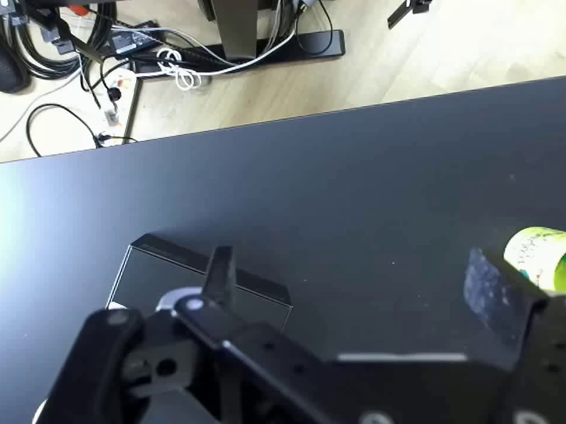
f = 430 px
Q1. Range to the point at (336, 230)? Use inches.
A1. Approx. 22.6 inches

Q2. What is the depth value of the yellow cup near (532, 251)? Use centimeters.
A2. Approx. 54.2 centimeters

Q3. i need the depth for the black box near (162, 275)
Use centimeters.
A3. Approx. 48.7 centimeters

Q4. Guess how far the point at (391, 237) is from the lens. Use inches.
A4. Approx. 22.9 inches

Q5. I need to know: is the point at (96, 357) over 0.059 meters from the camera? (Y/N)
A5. Y

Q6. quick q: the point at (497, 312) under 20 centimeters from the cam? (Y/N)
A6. Y

